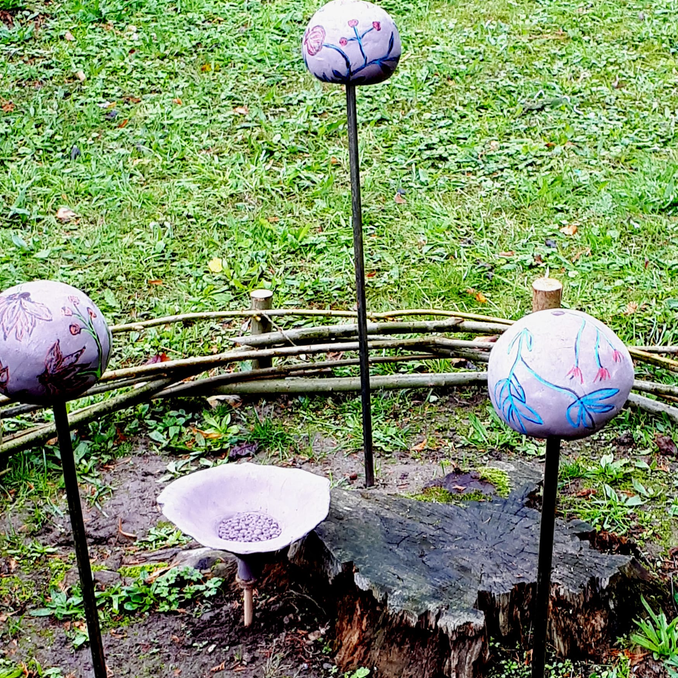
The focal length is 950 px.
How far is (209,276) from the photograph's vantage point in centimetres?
520

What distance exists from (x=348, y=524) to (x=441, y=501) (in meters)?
0.37

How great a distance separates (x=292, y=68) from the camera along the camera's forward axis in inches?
279

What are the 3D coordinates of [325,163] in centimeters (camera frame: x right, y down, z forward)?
(-9, -114, 617)

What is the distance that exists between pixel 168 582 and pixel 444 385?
159cm

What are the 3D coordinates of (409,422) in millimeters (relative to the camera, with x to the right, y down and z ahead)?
(309, 365, 4166)

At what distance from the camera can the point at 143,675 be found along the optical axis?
295 cm

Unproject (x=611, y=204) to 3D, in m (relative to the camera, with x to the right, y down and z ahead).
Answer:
(1.63, -0.81, 5.70)

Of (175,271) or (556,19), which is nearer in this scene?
(175,271)

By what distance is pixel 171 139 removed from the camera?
20.8ft

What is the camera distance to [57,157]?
20.2 ft

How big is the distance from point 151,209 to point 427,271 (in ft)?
5.79

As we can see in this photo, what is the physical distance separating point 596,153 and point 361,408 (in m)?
3.16

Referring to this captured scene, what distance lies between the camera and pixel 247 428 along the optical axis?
13.5 ft

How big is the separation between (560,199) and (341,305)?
170 cm

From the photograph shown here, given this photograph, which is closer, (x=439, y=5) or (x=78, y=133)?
(x=78, y=133)

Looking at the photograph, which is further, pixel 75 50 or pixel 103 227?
pixel 75 50

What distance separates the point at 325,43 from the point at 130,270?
245cm

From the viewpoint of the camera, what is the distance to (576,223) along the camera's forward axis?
5.57 metres

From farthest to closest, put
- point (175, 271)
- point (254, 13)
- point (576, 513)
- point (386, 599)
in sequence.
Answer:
point (254, 13) → point (175, 271) → point (576, 513) → point (386, 599)

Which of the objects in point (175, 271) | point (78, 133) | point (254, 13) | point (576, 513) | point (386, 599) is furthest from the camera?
point (254, 13)

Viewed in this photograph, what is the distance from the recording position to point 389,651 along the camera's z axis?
2849mm

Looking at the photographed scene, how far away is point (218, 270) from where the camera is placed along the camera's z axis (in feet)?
17.2
